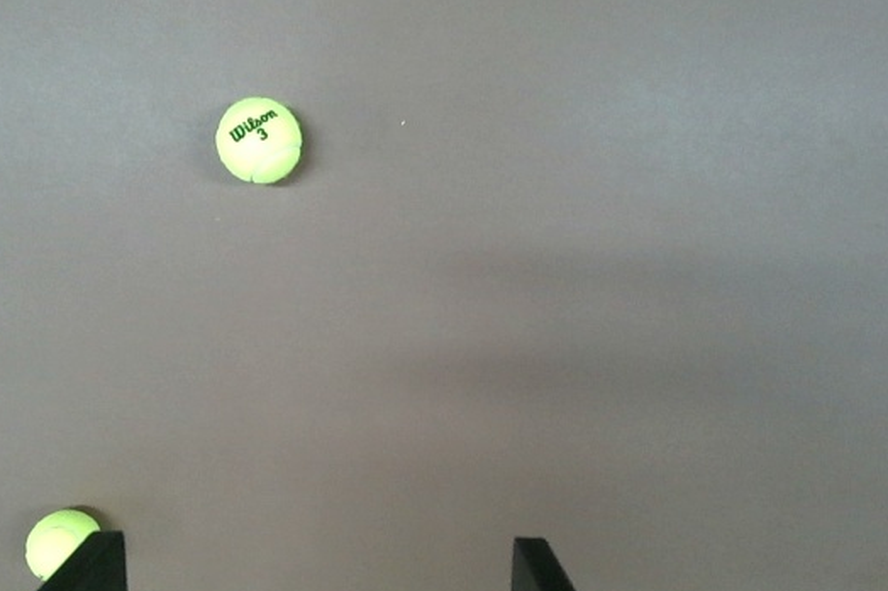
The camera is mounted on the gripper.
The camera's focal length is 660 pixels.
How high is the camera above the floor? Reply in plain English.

It's 59.5 cm up.

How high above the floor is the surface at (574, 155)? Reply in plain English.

Its height is 0.0 cm.

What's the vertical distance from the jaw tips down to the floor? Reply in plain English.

The tips are 44.9 cm up.

